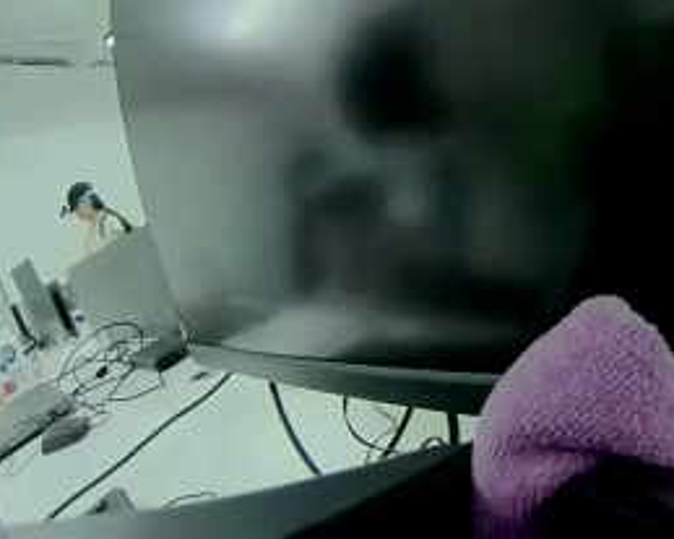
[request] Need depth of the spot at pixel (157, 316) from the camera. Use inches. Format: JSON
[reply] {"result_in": 38}
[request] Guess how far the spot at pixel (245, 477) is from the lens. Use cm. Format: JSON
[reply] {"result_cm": 38}
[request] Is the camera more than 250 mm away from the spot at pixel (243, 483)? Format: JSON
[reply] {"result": true}
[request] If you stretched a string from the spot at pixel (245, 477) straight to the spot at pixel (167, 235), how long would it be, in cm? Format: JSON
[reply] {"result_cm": 24}
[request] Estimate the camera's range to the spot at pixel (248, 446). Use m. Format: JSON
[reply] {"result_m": 0.43}
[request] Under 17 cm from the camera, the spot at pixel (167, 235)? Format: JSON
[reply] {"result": false}
